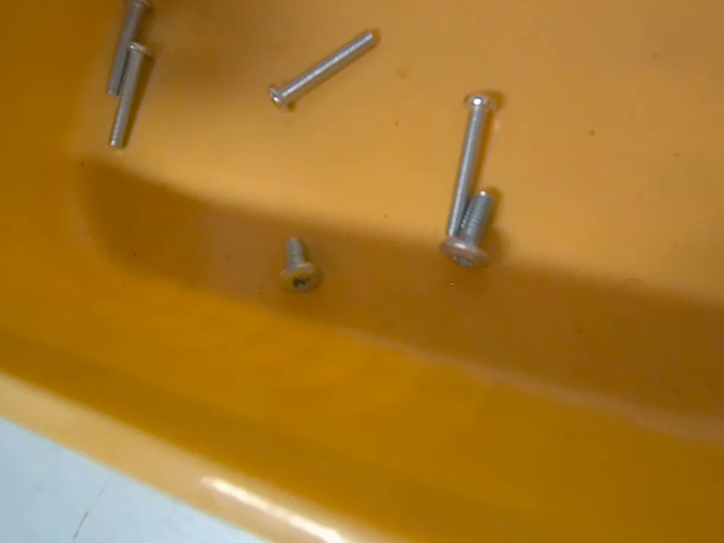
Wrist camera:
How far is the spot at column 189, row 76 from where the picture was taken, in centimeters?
The spot at column 189, row 76 lies at roughly 16.1 centimeters from the camera.
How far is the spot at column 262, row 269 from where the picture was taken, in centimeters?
The spot at column 262, row 269 lies at roughly 14.0 centimeters from the camera.
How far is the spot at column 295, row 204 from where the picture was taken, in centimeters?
The spot at column 295, row 204 lies at roughly 13.9 centimeters from the camera.
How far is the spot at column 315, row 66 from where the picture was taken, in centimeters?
The spot at column 315, row 66 lies at roughly 13.8 centimeters from the camera.
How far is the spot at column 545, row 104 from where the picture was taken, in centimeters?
The spot at column 545, row 104 lies at roughly 11.3 centimeters from the camera.
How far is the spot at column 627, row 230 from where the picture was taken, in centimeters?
The spot at column 627, row 230 lies at roughly 10.3 centimeters from the camera.
